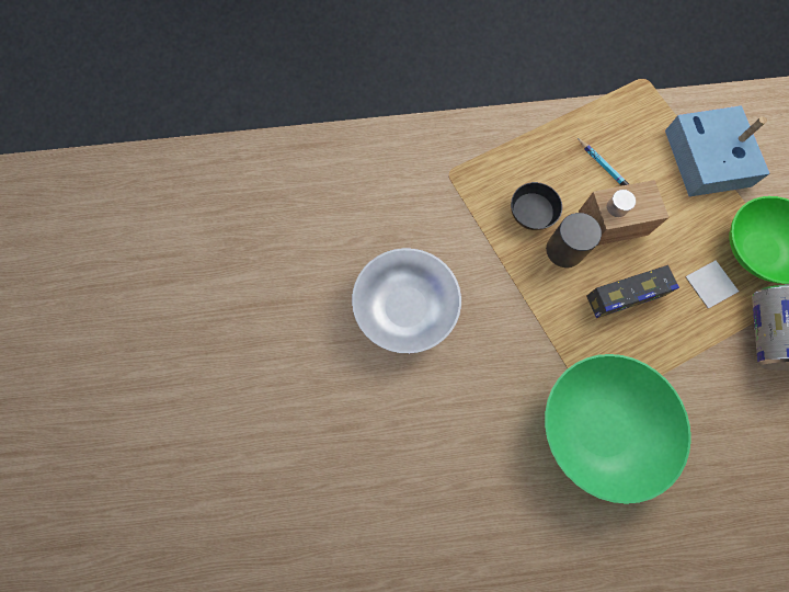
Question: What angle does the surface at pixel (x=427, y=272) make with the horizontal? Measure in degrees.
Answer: 47

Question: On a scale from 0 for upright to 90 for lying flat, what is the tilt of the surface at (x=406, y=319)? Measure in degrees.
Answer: 90

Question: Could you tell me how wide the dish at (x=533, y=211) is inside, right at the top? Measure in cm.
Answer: 7.7

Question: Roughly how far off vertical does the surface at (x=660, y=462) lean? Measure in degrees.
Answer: 41

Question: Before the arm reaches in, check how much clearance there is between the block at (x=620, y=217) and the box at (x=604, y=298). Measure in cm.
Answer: 6.3

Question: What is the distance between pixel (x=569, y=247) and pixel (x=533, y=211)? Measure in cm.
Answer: 11.2

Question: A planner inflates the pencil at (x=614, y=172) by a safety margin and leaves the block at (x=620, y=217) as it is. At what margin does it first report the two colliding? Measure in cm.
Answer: 2.1

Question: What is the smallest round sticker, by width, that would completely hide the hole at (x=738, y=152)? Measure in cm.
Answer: 2.1

